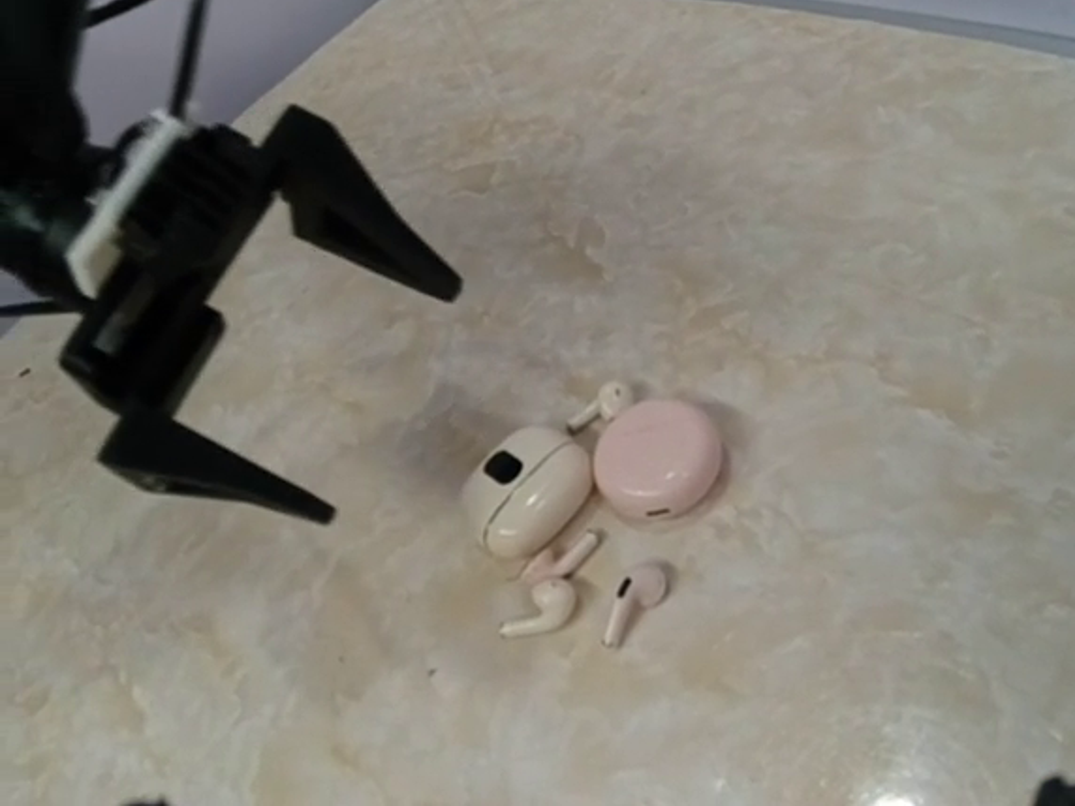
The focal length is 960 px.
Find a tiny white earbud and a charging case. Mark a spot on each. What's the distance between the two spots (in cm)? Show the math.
Tiny white earbud: at (615, 397), depth ≈ 38.6 cm
Charging case: at (529, 487), depth ≈ 35.8 cm
Gap in the image plane ≈ 4.7 cm
Depth gap = 38.6 - 35.8 = 2.8 cm
Total distance = sqrt(gap in the image plane^2 + depth gap^2) = sqrt(4.7^2 + 2.8^2) = 5.5 cm
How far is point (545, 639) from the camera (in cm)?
34.0
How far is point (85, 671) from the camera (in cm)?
41.9
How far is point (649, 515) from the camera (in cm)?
34.7
